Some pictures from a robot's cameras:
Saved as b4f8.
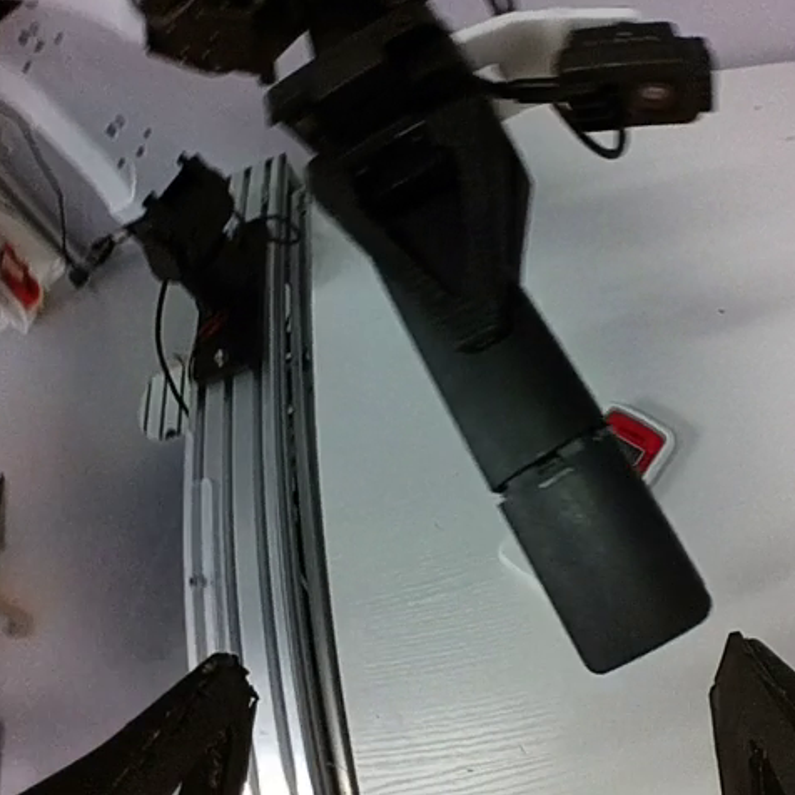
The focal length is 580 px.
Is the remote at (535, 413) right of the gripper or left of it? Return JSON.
{"answer": "right"}

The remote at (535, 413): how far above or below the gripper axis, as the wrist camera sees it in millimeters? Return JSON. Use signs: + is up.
{"up_mm": 16}

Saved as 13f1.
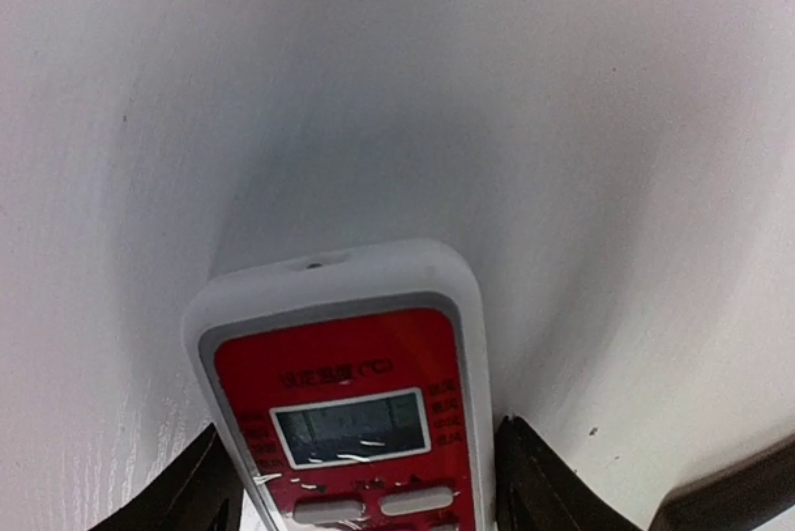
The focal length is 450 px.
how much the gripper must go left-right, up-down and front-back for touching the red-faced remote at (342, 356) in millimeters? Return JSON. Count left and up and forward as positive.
{"left_mm": 4, "up_mm": 37, "forward_mm": -9}

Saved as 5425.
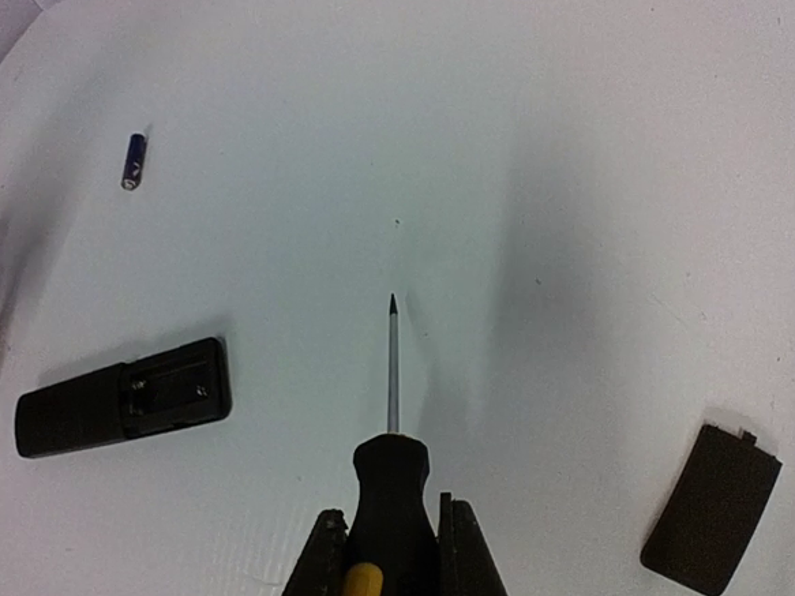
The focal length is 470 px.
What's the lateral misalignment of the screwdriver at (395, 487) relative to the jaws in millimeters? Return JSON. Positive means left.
{"left_mm": -2}

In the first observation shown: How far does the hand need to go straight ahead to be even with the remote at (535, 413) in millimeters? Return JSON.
{"answer_mm": 76}

